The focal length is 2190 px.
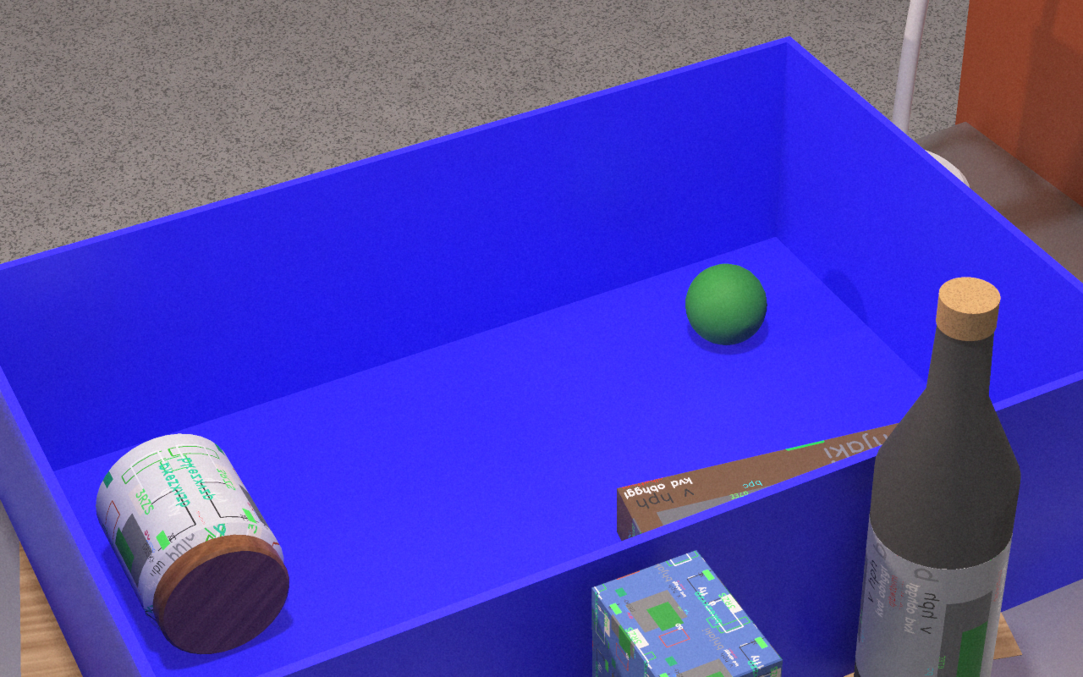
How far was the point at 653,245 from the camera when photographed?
158.0 centimetres

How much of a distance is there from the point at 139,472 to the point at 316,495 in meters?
0.144

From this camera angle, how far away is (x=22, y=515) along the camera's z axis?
1337mm

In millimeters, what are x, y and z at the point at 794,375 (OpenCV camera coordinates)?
(173, 25, 1505)

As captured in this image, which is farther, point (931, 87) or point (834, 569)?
point (931, 87)

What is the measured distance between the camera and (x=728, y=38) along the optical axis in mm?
3092

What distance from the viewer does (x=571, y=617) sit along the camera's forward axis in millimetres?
1145

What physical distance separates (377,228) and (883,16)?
71.73 inches

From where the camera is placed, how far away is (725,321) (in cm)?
149.8

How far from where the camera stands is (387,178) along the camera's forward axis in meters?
1.435

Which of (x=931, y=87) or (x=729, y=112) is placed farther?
(x=931, y=87)

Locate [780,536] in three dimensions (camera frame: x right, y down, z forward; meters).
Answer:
(0.130, 0.108, 1.188)

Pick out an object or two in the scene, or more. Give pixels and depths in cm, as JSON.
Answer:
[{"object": "ball", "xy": [726, 304], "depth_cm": 149.5}]

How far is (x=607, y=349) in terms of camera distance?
5.026 ft

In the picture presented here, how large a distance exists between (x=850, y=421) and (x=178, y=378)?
17.62 inches

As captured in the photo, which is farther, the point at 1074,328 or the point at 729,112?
the point at 729,112

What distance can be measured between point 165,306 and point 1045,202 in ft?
2.233

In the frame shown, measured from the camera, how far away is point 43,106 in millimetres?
2987
